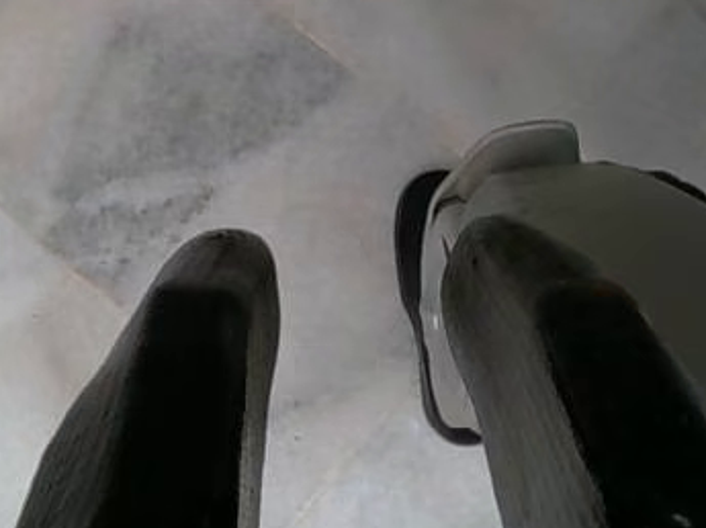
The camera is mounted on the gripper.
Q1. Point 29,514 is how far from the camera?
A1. Roughly 6.5 cm.

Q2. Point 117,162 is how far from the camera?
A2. Roughly 63.9 cm.

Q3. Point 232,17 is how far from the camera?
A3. Roughly 62.2 cm.

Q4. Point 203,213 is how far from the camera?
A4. Roughly 64.1 cm.

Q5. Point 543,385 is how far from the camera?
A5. Roughly 7.1 cm.

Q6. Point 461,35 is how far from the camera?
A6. Roughly 62.2 cm.

